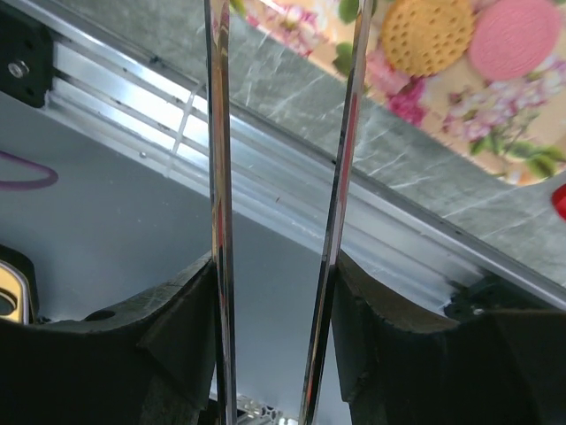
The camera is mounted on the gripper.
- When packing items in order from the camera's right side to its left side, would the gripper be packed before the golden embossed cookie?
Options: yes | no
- no
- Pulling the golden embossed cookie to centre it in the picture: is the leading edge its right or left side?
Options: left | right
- left
